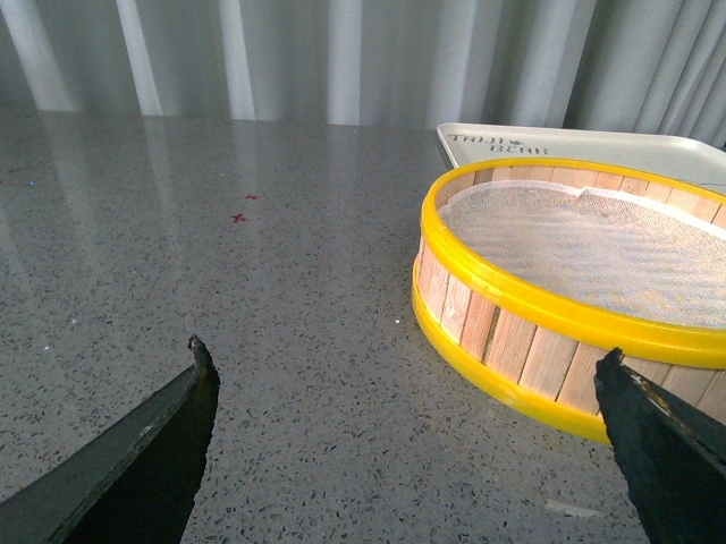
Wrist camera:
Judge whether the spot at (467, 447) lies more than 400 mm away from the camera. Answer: no
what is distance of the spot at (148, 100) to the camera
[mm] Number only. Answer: 678
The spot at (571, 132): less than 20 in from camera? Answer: no
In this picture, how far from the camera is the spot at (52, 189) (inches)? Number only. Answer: 17.1
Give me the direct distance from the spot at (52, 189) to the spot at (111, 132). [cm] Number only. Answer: 21.7
